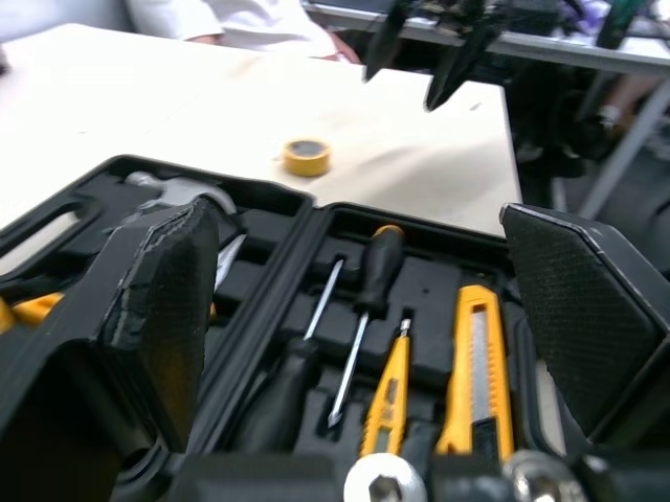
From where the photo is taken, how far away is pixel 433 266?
284 millimetres

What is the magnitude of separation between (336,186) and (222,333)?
0.212m

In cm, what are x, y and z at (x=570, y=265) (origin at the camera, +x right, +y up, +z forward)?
(4.2, -0.3, 7.3)

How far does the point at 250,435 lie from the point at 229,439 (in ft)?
0.033

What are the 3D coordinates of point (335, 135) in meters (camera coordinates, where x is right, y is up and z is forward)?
(-0.001, 0.133, 0.476)

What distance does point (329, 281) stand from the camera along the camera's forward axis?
0.863 feet

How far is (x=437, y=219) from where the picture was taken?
367 mm

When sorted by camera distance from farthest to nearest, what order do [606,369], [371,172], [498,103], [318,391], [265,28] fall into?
[265,28] → [498,103] → [371,172] → [318,391] → [606,369]

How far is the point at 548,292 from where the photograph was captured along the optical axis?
0.264 feet

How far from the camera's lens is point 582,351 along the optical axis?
0.230 ft

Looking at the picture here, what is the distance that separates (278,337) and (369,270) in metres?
0.075

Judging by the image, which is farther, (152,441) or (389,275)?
(389,275)

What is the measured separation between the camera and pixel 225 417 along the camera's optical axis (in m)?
0.182

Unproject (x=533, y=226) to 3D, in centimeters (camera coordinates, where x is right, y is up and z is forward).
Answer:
(4.2, 0.5, 8.6)

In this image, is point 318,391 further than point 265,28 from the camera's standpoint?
No

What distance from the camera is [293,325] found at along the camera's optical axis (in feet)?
0.756

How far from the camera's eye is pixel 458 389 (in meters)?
0.214

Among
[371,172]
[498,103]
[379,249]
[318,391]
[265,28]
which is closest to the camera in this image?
[318,391]

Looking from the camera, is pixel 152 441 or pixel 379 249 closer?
pixel 152 441

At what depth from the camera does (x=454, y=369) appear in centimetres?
22.4

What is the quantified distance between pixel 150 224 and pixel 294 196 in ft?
0.793

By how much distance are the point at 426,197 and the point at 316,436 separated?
0.856 ft

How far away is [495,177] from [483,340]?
0.790 feet
